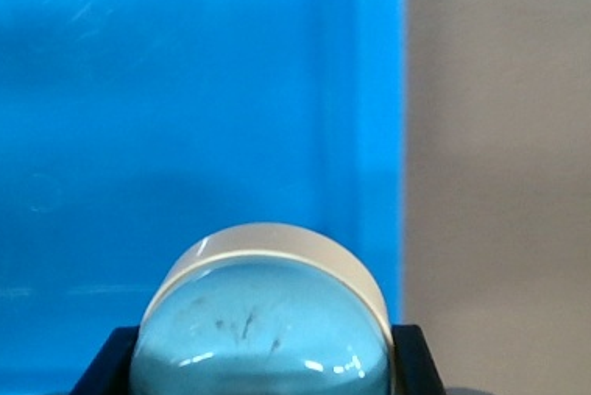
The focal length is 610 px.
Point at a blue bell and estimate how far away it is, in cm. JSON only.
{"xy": [265, 377], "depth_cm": 11.9}
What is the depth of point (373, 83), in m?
0.19
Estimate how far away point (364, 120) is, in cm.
19.2
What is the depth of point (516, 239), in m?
0.23
